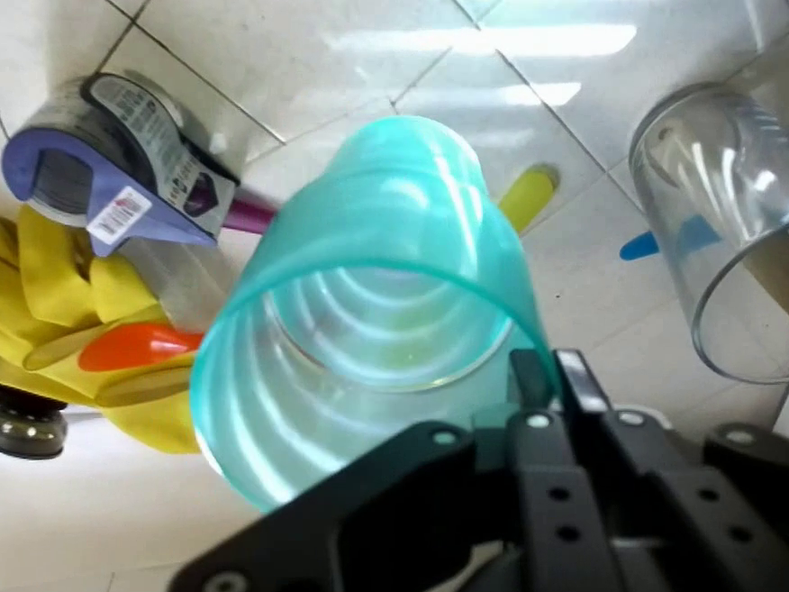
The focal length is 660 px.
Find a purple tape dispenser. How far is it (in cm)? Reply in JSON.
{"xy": [112, 170], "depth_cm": 28.3}
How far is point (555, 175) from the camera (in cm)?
35.7
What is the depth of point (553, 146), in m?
0.345
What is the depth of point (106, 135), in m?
0.282
